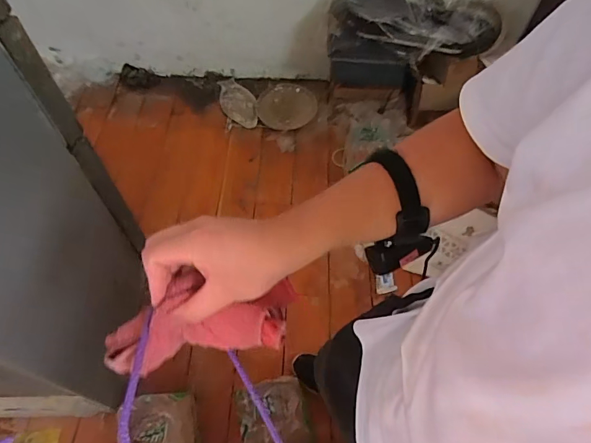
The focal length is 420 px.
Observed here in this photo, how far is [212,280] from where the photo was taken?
0.368 m

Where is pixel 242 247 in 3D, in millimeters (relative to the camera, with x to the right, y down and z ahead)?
(-47, 23, 368)

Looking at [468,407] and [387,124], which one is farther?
[387,124]

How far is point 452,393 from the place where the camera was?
290 millimetres

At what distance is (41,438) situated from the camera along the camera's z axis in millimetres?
1267

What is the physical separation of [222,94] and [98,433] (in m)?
1.565

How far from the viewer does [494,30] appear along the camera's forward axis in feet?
5.374

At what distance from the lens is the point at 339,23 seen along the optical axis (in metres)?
1.611

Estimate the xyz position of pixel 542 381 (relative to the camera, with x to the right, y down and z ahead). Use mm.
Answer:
(134, 87, 225)

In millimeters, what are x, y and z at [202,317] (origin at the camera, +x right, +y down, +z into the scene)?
(-85, 88, 381)

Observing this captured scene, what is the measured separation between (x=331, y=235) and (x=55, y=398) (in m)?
1.050

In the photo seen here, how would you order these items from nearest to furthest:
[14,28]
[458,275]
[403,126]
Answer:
[458,275], [14,28], [403,126]

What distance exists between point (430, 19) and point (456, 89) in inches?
12.78

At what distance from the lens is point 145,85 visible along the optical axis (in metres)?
2.191

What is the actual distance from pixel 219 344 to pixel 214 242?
0.109 m

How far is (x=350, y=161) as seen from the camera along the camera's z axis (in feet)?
6.035

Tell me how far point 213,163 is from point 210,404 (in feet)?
4.610

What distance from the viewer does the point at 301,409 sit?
1.161 m

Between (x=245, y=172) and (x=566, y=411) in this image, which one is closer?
(x=566, y=411)

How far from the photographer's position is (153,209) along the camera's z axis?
7.691ft

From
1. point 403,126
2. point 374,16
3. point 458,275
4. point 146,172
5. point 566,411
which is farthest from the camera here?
point 146,172

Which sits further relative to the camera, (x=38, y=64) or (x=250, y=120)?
(x=250, y=120)

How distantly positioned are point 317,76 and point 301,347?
1.366 metres
